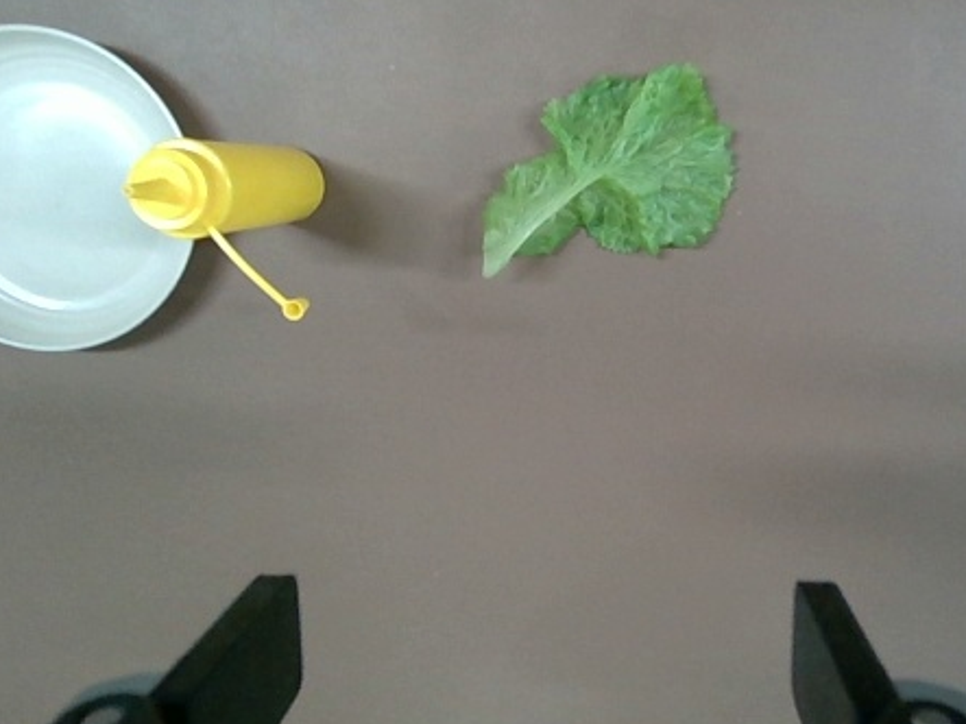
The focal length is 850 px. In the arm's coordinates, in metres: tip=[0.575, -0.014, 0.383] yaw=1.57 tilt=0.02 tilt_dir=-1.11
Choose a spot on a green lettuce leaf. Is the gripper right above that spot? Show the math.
Green lettuce leaf: at (640, 169)
Going straight down, the gripper lands at: (598, 311)
Gap right in the image ≈ 0.028 m
Gap up in the image ≈ 0.090 m
Image right, in the arm's axes = (cos(yaw), sin(yaw)) = (cos(1.57), sin(1.57)) = (0.001, 1.000)
Image up, in the arm's axes = (-sin(yaw), cos(yaw)) = (-1.000, 0.001)
Move = gap right × image right + gap up × image up = 0.028 × (0.001, 1.000) + 0.090 × (-1.000, 0.001) = (-0.090, 0.028) m
New position = tip + move = (0.575, -0.014) + (-0.090, 0.028) = (0.485, 0.014) m
Distance to move = √((-0.090)² + 0.028²) = 0.094 m
Lined up (within 0.02 m)? 0.094 ≥ 0.02, so no
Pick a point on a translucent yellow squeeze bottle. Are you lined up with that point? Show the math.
Translucent yellow squeeze bottle: at (195, 190)
Going straight down, the gripper lands at: (598, 311)
Gap right in the image ≈ -0.180 m
Gap up in the image ≈ 0.081 m
Image right, in the arm's axes = (cos(yaw), sin(yaw)) = (cos(1.57), sin(1.57)) = (0.001, 1.000)
Image up, in the arm's axes = (-sin(yaw), cos(yaw)) = (-1.000, 0.001)
Move = gap right × image right + gap up × image up = -0.180 × (0.001, 1.000) + 0.081 × (-1.000, 0.001) = (-0.081, -0.180) m
New position = tip + move = (0.575, -0.014) + (-0.081, -0.180) = (0.494, -0.194) m
Distance to move = √((-0.081)² + (-0.180)²) = 0.197 m
Lined up (within 0.02 m)? 0.197 ≥ 0.02, so no
